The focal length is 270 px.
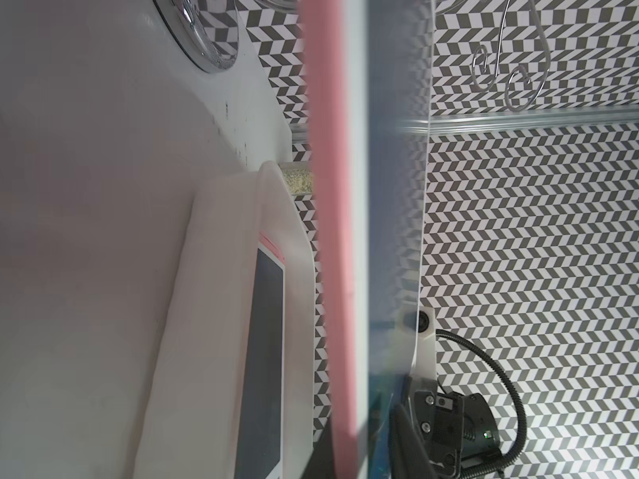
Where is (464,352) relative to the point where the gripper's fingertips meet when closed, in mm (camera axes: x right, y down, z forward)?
(334, 196, 500)

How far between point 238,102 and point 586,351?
874mm

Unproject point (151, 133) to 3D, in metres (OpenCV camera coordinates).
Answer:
(-0.136, -0.081, 0.241)

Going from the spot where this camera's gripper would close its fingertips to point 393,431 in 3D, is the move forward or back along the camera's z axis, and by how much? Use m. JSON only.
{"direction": "back", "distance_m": 0.020}

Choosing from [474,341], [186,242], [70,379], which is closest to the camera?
[70,379]

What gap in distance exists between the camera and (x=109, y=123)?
203 mm

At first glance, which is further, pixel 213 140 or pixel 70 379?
pixel 213 140

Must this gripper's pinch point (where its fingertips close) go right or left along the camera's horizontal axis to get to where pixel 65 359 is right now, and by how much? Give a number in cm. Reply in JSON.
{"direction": "left", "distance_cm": 14.5}

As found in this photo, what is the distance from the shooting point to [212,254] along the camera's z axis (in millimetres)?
225

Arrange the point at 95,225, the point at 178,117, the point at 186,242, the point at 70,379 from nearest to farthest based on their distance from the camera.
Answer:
the point at 70,379
the point at 95,225
the point at 186,242
the point at 178,117

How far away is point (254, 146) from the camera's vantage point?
46.3cm

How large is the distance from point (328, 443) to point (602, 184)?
916 millimetres

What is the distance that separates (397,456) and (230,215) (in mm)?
207

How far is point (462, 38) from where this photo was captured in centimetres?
48.3

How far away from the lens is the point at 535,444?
21.43 inches

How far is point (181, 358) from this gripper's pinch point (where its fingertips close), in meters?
0.15

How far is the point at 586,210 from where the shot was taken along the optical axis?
1.989 feet

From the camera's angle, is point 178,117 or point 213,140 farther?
point 213,140

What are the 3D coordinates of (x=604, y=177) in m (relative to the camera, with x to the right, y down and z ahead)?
(0.722, -0.150, 0.611)

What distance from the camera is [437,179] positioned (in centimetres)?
67.2

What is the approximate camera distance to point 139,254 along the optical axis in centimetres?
21.3

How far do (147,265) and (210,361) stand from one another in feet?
0.28

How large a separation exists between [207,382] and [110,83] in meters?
0.20

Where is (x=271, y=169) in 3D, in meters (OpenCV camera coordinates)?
(-0.044, -0.063, 0.270)

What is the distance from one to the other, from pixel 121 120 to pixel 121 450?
0.21 m

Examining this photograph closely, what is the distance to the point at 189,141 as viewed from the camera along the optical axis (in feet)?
0.95

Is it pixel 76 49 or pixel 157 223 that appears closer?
pixel 76 49
